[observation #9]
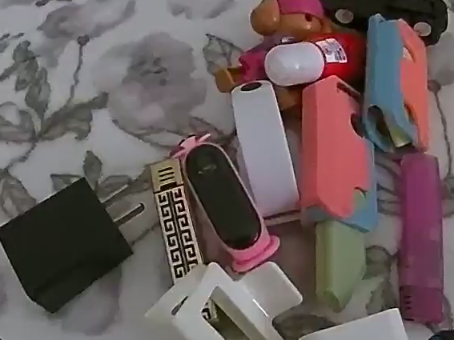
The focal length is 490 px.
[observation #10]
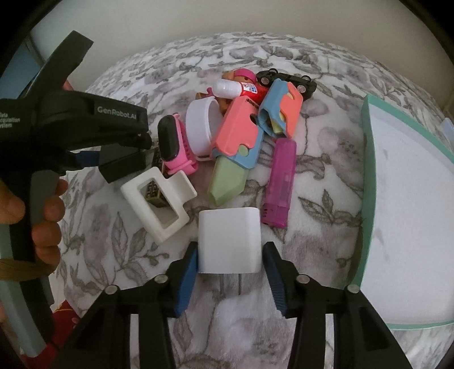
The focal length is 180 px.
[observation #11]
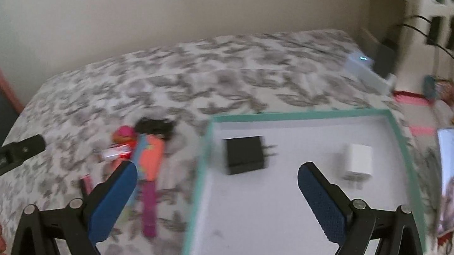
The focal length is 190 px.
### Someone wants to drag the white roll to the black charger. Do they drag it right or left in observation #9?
left

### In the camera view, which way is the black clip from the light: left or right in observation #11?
left

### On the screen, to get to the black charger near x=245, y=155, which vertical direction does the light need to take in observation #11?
down

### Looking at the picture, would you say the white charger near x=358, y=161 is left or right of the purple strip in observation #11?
right

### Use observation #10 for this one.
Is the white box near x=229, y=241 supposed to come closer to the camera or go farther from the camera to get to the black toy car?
farther

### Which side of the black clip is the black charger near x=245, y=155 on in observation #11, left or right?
right

